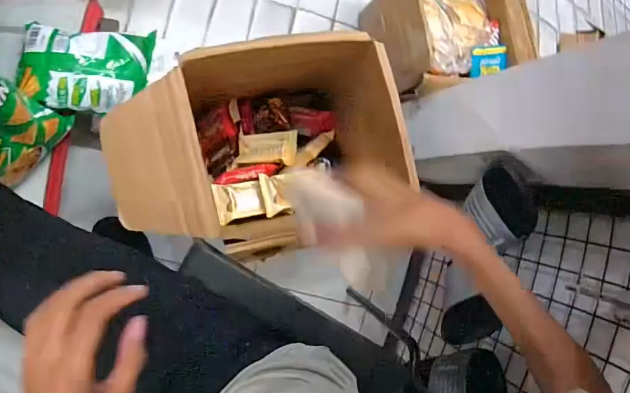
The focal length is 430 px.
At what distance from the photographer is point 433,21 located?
863 millimetres

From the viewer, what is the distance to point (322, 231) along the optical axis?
1.445 ft

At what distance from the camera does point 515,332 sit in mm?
368

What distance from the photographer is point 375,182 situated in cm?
43.0

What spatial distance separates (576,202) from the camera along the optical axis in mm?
594

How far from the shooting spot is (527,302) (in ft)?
1.145

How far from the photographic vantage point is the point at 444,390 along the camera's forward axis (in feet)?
2.103

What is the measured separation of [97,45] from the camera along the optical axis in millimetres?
705
